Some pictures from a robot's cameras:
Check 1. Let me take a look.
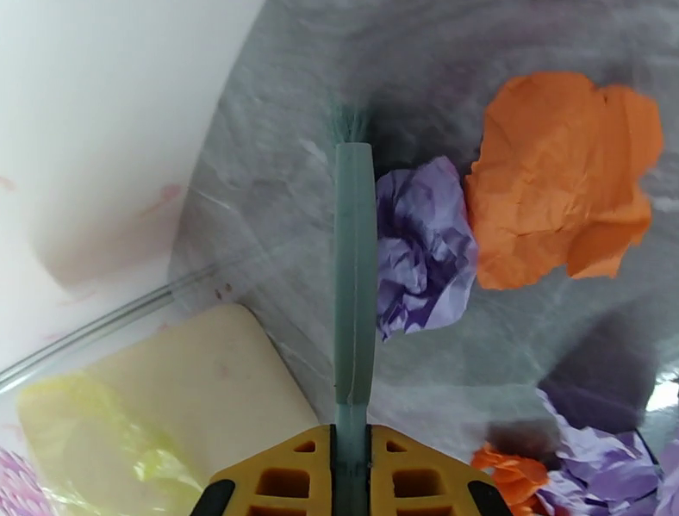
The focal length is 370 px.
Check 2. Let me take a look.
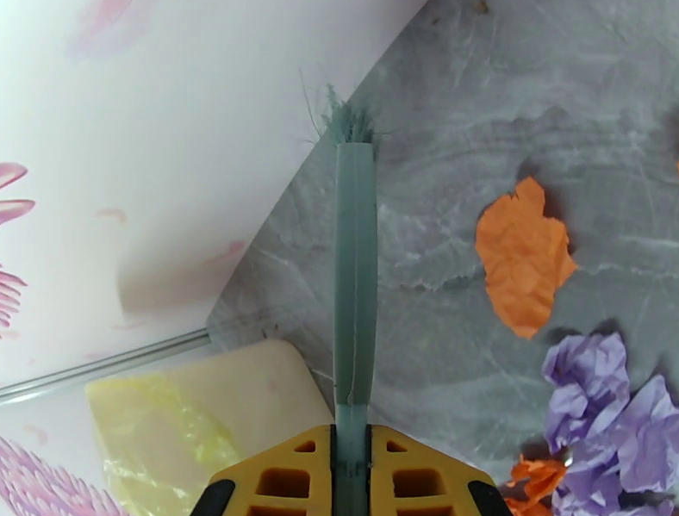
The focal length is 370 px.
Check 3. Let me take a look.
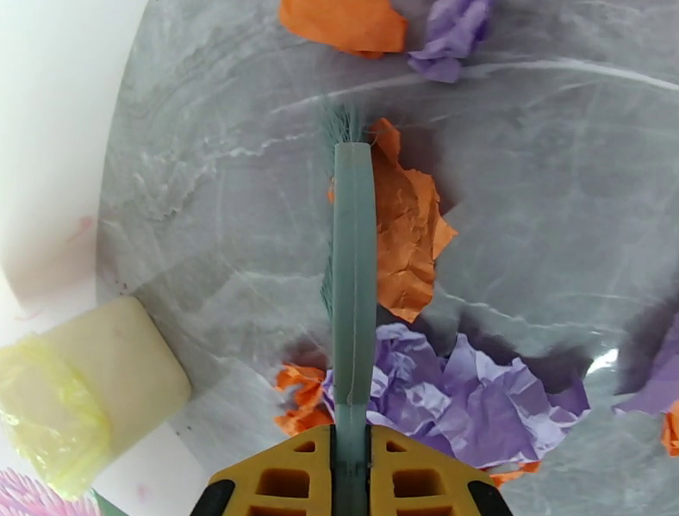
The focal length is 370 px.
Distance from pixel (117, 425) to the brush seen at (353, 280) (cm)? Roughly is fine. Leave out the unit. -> 42
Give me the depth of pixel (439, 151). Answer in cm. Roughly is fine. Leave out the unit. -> 15
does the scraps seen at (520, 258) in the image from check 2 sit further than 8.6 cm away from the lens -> Yes.
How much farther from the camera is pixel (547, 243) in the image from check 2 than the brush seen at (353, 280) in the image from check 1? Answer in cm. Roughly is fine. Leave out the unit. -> 11
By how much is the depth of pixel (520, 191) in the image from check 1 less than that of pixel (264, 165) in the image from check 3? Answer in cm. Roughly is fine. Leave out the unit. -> 11
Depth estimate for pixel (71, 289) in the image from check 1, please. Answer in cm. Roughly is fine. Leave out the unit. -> 39
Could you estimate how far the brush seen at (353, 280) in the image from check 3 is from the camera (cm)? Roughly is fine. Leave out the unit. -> 8
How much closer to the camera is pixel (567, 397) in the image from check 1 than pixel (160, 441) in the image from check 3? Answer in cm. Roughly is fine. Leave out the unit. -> 57
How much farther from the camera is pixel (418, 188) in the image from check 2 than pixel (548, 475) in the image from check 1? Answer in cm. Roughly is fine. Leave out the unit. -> 12
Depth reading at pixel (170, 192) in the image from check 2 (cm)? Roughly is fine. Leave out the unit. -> 30
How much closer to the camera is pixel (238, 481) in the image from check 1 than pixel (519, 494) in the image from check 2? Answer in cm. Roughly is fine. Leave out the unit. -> 16
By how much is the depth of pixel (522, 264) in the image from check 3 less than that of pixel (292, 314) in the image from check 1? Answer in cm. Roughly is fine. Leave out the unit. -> 14
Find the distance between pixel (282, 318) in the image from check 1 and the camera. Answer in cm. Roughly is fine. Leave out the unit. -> 30
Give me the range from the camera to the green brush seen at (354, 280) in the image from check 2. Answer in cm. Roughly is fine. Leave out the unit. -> 8
